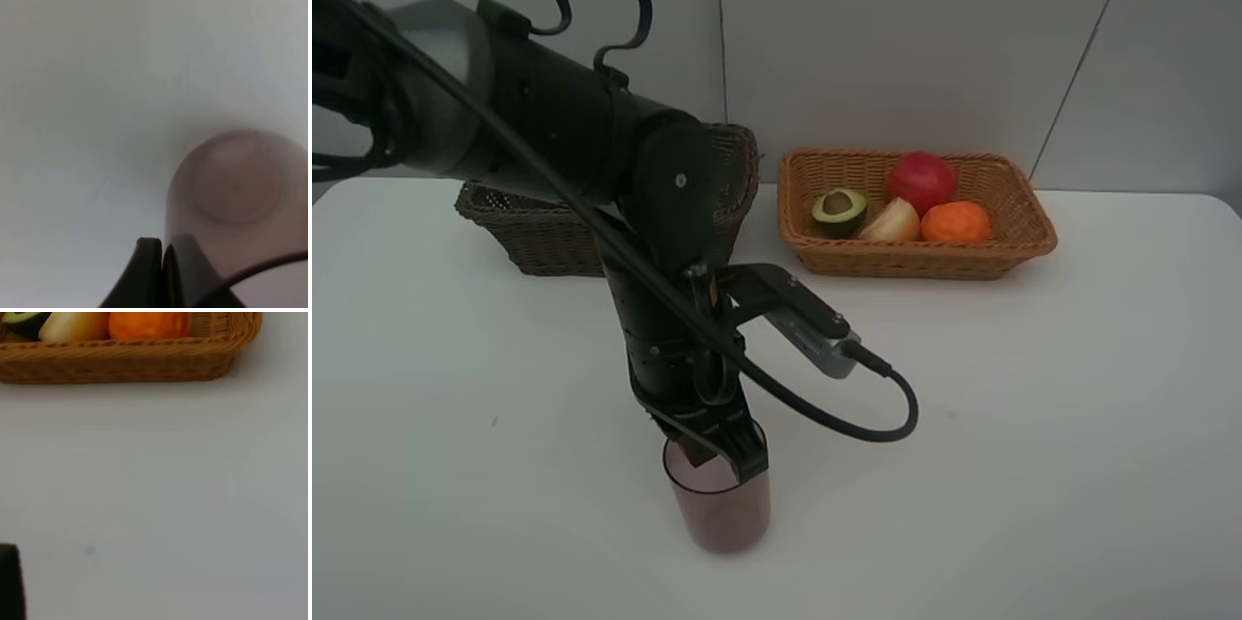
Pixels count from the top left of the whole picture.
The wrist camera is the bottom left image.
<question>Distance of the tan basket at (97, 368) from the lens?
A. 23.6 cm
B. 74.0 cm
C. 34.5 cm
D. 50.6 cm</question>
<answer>D.</answer>
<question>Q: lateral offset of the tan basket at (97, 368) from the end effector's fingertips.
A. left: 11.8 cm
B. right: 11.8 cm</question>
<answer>A.</answer>
